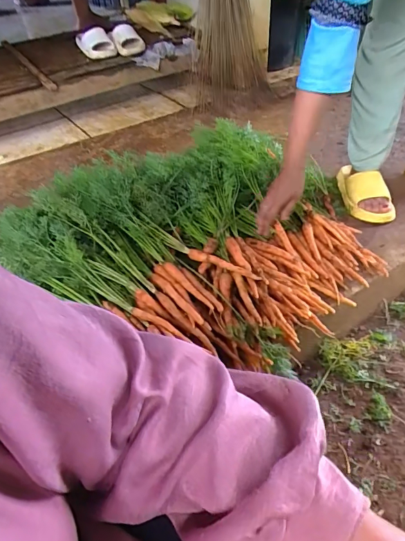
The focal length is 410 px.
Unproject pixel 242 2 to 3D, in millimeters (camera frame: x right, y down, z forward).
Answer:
(146, -968, 1469)

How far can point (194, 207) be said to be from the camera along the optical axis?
92.9cm

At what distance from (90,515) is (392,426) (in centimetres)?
63.9

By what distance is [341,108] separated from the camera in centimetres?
151.7

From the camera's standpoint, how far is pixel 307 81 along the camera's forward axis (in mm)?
764

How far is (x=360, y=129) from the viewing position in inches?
41.47

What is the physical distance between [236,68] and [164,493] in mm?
1646

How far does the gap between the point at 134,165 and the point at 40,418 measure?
0.842 meters

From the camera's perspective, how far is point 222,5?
4.989 feet

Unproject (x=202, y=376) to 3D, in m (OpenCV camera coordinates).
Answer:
(0.000, 0.092, 0.357)

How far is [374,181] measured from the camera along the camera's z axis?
106.3 cm

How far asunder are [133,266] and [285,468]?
584 mm

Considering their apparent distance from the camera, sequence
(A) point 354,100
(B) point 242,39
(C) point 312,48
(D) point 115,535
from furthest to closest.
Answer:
(B) point 242,39 > (A) point 354,100 > (C) point 312,48 > (D) point 115,535

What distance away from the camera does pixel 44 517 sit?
0.274 meters

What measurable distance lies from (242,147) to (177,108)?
65.0 centimetres

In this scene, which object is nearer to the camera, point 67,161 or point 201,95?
point 67,161

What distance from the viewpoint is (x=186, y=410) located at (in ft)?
1.083

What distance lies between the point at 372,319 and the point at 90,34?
1.416 metres

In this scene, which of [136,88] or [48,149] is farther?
[136,88]

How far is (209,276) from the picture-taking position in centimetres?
80.8

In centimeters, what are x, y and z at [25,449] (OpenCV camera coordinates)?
(-10.3, 10.4, 23.7)

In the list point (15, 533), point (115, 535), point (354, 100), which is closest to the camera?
point (15, 533)

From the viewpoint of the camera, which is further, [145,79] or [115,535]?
[145,79]
